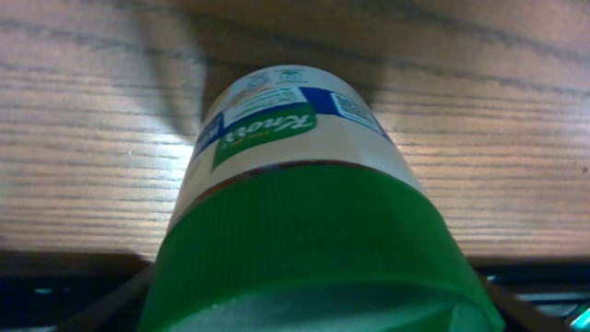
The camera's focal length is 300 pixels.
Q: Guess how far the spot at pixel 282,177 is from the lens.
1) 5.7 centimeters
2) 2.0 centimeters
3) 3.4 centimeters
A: 1
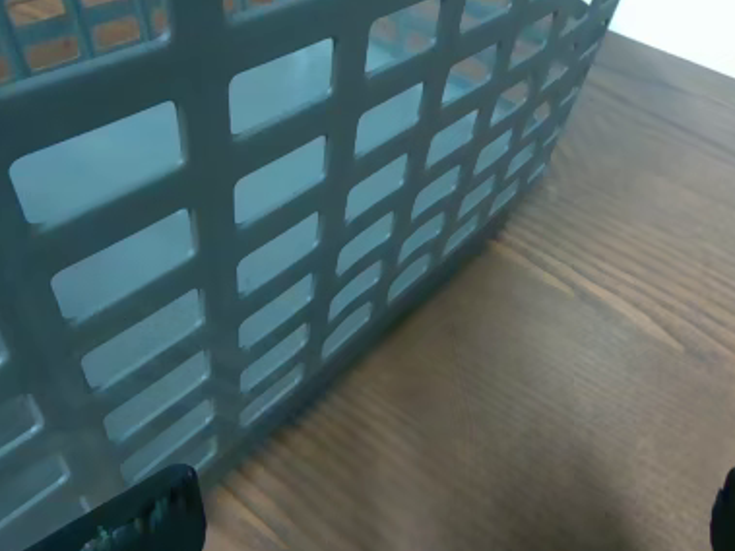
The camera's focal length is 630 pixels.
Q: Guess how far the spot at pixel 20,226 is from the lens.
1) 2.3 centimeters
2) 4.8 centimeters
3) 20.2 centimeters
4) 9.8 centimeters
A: 4
